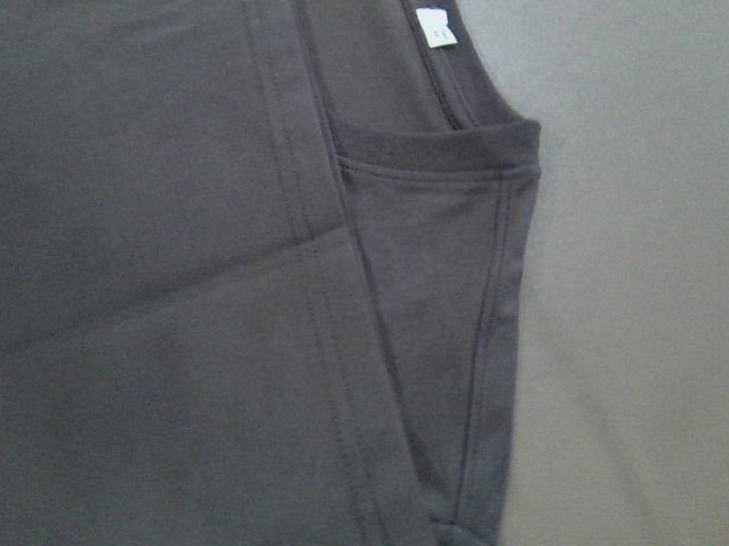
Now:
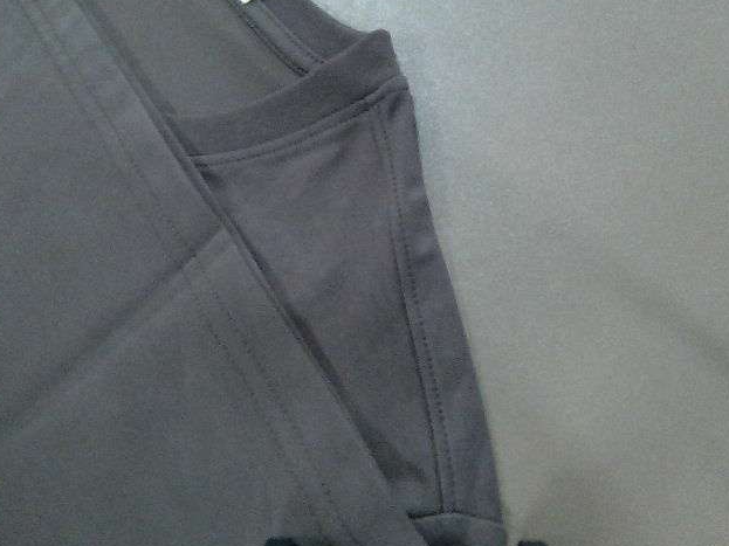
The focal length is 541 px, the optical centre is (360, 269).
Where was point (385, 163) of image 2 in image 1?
[498, 228]
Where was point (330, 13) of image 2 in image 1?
[493, 85]
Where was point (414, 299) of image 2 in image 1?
[485, 348]
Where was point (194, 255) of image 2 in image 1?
[314, 239]
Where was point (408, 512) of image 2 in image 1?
[429, 514]
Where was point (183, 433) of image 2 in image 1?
[255, 383]
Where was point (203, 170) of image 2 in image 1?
[343, 170]
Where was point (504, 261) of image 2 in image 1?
[566, 346]
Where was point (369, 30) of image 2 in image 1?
[526, 116]
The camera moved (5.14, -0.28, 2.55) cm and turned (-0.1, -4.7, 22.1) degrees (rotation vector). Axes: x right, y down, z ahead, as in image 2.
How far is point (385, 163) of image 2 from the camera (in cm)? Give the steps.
Same point in image 1: (498, 228)
Lens distortion: small
Without the rotation = (498, 228) rotated by (0.1, 4.7, -22.1) degrees = (519, 167)
Disparity in x = 519 - 385 = 134 px
Pixels from centre = 519 - 360 = 159 px
Depth = (focal length · move right - pixels from centre · move ahead) / disparity = (541 · 5.14 - 159 · 2.55) / 134 = (2780.74 - 405.45) / 134 = 2375.29 / 134 = 17.7 cm
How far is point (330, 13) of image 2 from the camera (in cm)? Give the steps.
Same point in image 1: (493, 85)
Lens distortion: small
Without the rotation = (493, 85) rotated by (0.1, 4.7, -22.1) degrees = (458, 35)
Disparity in x = 458 - 330 = 128 px
Pixels from centre = 458 - 360 = 98 px
Depth = (focal length · move right - pixels from centre · move ahead) / disparity = (541 · 5.14 - 98 · 2.55) / 128 = (2780.74 - 249.9) / 128 = 2530.84 / 128 = 19.8 cm
